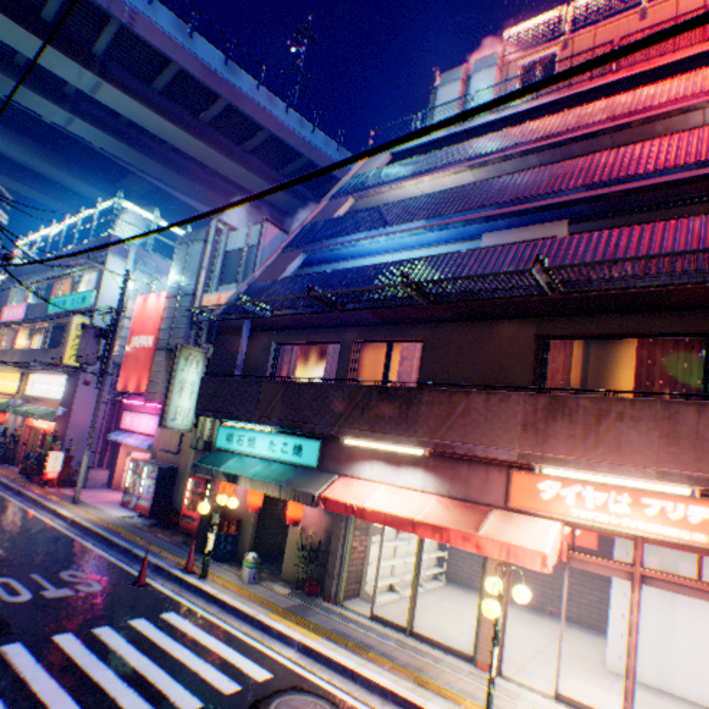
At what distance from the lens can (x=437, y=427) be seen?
30.5 feet

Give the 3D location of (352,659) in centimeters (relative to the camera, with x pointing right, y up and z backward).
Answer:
(-6, -582, -845)

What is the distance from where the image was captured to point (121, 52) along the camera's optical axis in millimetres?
27504

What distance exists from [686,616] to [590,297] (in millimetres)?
7067

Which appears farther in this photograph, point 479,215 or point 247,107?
point 247,107

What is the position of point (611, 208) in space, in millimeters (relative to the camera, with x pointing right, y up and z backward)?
(6008, 3400, -11528)

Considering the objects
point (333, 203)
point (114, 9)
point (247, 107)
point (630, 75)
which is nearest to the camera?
point (630, 75)

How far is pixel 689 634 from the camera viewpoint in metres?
9.65

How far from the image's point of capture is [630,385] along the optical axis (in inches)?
358

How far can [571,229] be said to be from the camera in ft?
39.5

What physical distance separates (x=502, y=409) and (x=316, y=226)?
1111 centimetres

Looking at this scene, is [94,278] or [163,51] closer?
[94,278]

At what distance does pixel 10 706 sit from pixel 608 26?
23.9m

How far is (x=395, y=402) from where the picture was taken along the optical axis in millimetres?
9984

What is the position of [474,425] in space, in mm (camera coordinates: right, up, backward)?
(2252, -1381, -8857)

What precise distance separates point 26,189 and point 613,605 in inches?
2230

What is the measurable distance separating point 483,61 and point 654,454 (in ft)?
59.0

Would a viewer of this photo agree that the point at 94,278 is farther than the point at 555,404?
Yes

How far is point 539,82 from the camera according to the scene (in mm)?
1962

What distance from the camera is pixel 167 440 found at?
19417mm

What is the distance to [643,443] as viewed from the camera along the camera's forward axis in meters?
7.30

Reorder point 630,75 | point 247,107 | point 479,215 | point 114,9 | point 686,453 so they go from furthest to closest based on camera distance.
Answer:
point 247,107 → point 114,9 → point 630,75 → point 479,215 → point 686,453

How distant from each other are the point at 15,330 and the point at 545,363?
34972 mm
